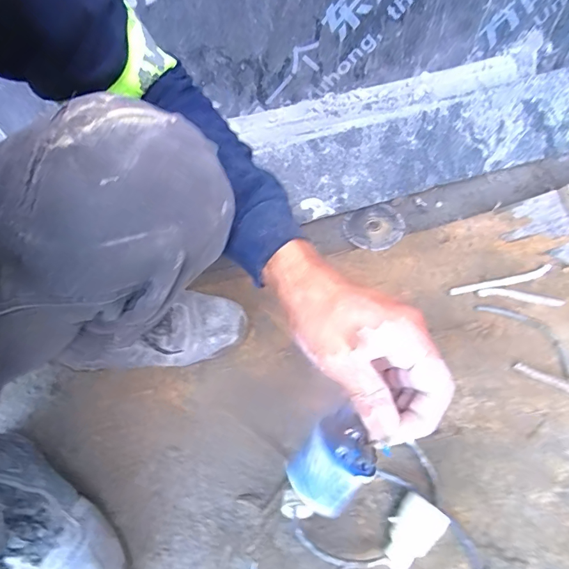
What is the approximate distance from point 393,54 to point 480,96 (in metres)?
0.176

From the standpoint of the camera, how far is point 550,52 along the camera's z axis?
772 mm

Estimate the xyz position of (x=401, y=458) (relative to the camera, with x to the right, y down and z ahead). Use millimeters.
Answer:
(155, 230, 518)

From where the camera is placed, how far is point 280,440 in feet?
1.768

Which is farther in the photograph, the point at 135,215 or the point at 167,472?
the point at 167,472

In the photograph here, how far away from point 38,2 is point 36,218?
0.361 feet

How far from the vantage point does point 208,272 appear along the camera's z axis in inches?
26.93

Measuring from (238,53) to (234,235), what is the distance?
43.0cm

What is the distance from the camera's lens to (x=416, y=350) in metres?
0.243

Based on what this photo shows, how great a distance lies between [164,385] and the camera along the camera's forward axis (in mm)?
596

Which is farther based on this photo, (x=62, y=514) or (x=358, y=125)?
(x=358, y=125)

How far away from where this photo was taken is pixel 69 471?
0.543m

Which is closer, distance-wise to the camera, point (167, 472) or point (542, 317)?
point (167, 472)

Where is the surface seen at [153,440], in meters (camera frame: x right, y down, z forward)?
(-0.187, 0.224, 0.559)

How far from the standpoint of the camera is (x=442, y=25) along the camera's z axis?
2.186 feet

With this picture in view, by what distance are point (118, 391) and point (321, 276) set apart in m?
0.460

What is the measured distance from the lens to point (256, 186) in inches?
11.69

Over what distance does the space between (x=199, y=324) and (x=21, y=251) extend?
1.161 ft

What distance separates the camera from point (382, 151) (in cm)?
70.3

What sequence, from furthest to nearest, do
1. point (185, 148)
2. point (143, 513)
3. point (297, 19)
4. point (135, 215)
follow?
point (297, 19) > point (143, 513) > point (185, 148) > point (135, 215)

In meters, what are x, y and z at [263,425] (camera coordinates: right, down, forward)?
(-0.029, 0.200, 0.553)

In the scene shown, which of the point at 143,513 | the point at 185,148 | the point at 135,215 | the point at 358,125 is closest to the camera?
the point at 135,215

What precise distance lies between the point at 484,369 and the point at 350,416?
38.8 centimetres
